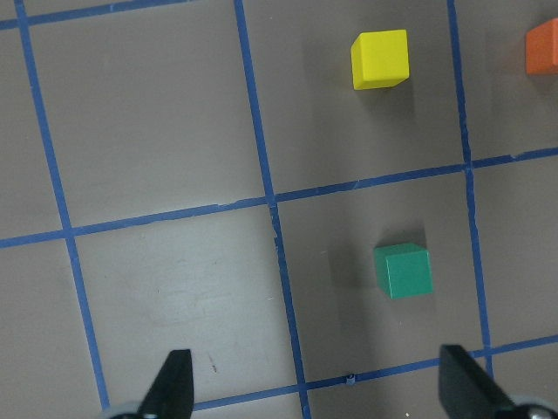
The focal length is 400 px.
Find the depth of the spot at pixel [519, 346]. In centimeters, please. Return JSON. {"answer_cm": 51.9}
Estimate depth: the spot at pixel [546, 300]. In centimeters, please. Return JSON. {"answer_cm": 51.4}
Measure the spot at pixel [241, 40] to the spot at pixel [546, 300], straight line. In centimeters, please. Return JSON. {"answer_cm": 49.6}
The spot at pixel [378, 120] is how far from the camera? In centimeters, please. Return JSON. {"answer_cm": 47.9}
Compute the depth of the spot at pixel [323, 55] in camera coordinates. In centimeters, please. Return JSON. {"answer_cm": 46.8}
